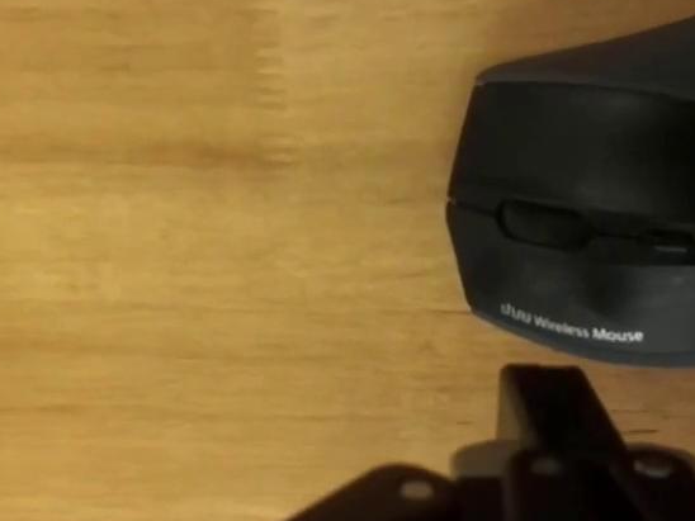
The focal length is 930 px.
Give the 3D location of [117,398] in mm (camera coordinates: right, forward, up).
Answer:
(-59, 240, -36)

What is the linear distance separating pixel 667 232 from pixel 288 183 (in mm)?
83

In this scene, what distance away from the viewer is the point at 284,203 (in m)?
0.213

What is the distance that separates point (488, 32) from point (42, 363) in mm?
136

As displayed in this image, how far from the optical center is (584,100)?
0.567ft

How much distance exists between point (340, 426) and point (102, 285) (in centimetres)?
6.9

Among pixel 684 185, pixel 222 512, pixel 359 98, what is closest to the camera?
pixel 684 185

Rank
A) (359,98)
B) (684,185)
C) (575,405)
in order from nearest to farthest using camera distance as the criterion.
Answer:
1. (575,405)
2. (684,185)
3. (359,98)

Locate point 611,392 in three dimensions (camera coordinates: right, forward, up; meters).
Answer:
(0.064, 0.224, -0.032)

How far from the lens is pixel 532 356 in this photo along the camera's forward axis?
0.727ft

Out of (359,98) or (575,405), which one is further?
(359,98)

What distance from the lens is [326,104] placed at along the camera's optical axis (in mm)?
203

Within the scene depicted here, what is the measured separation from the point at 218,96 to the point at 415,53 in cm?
4.3

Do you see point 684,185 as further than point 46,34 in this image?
No

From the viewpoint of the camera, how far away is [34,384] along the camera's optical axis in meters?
0.240

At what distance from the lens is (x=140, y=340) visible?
231 millimetres

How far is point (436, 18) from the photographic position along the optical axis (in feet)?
0.635

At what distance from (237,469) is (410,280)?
0.239 ft

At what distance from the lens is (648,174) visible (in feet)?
0.558

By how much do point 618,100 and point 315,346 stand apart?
95 millimetres

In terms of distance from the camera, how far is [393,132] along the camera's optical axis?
0.204m

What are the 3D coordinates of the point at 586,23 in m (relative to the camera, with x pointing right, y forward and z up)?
(0.048, 0.190, 0.048)
